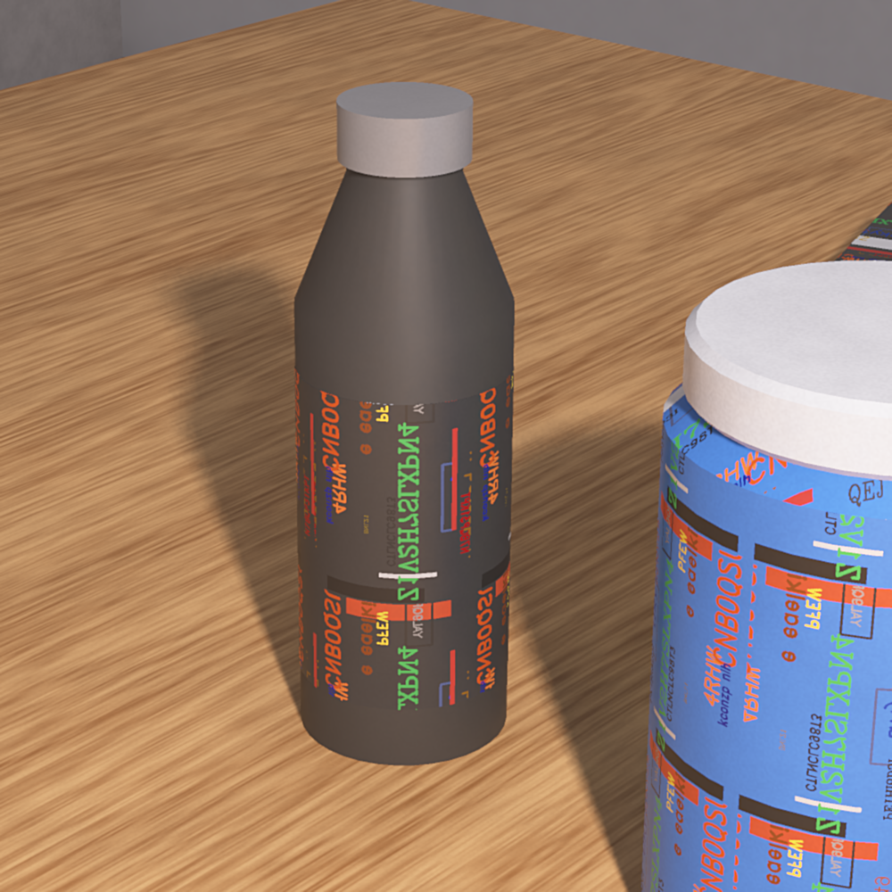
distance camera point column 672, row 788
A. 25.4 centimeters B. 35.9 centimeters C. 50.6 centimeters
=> C. 50.6 centimeters
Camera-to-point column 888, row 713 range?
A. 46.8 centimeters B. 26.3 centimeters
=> A. 46.8 centimeters
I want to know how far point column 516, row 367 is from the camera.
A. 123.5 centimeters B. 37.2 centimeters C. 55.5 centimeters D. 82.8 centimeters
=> D. 82.8 centimeters
